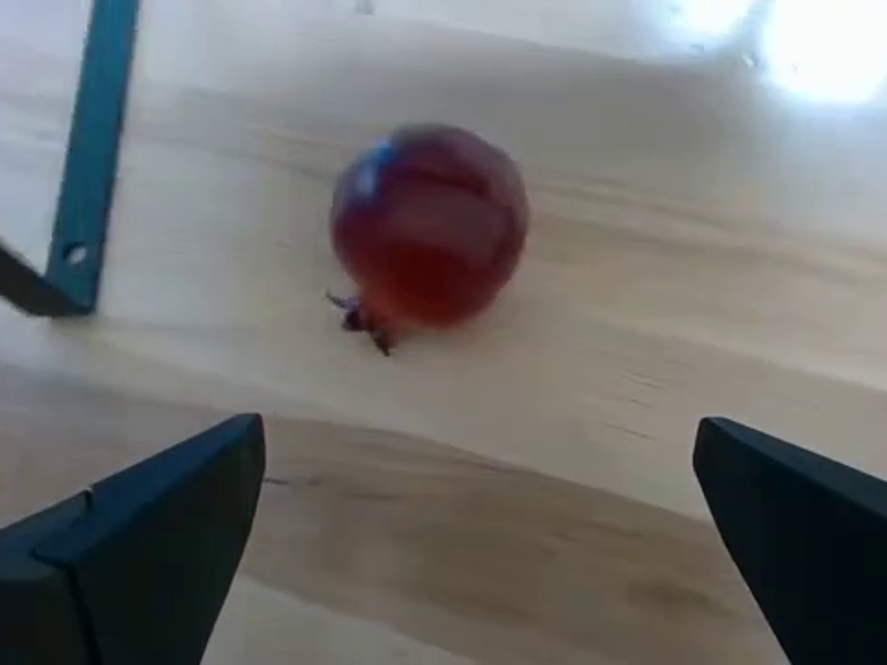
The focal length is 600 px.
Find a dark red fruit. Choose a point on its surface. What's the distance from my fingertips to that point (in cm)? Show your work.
Where the fingertips would meet: at (480, 442), depth ≈ 11.0 cm
Dark red fruit: at (429, 224), depth ≈ 13.1 cm
Ahead = object depth - fingertip depth = 13.1 - 11.0 = 2.1 cm
Right of the fingertips ≈ -0.9 cm
Down from the fingertips ≈ -4.4 cm
Straight-line distance = √(ahead² + right² + down²) = √(2.1² + (-0.9)² + (-4.4)²) = 5.0 cm
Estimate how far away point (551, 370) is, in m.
0.158
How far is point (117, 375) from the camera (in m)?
0.162
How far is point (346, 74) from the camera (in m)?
0.195
